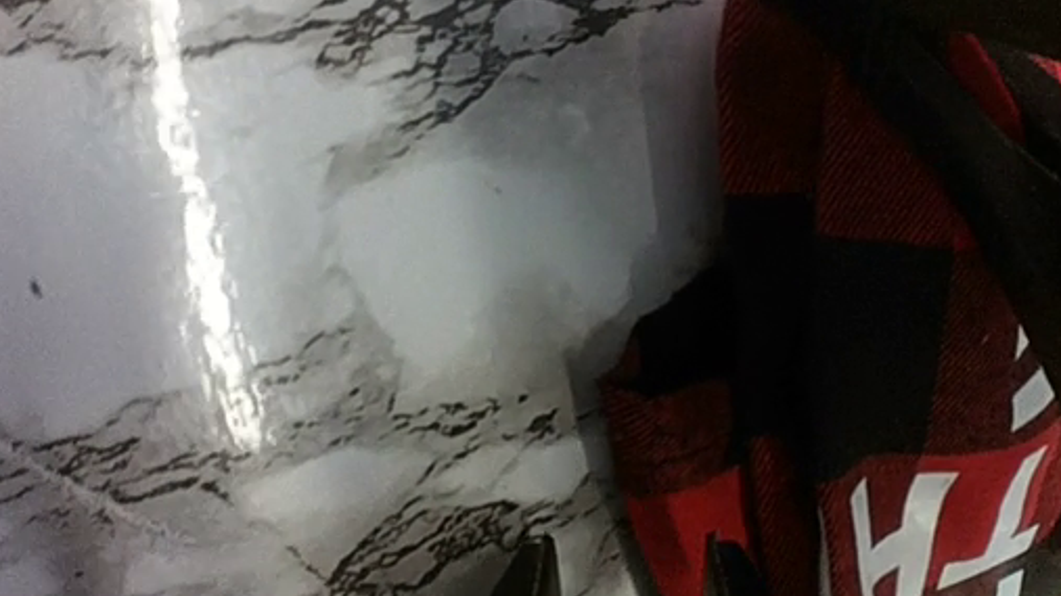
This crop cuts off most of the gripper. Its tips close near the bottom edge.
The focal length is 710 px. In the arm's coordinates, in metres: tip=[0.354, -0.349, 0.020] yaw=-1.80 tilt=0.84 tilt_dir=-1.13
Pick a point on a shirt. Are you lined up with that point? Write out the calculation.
Shirt: at (863, 321)
Going straight down, the gripper lands at: (584, 550)
Gap right in the image ≈ 0.031 m
Gap up in the image ≈ 0.035 m
Image right, in the arm's axes = (cos(yaw), sin(yaw)) = (cos(-1.80), sin(-1.80)) = (-0.227, -0.974)
Image up, in the arm's axes = (-sin(yaw), cos(yaw)) = (0.974, -0.227)
Move = gap right × image right + gap up × image up = 0.031 × (-0.227, -0.974) + 0.035 × (0.974, -0.227) = (0.027, -0.038) m
Target = tip + move = (0.354, -0.349) + (0.027, -0.038) = (0.381, -0.387) m
Length of the move = √(0.027² + (-0.038)²) = 0.047 m
Lined up (within 0.02 m)? 0.047 ≥ 0.02, so no
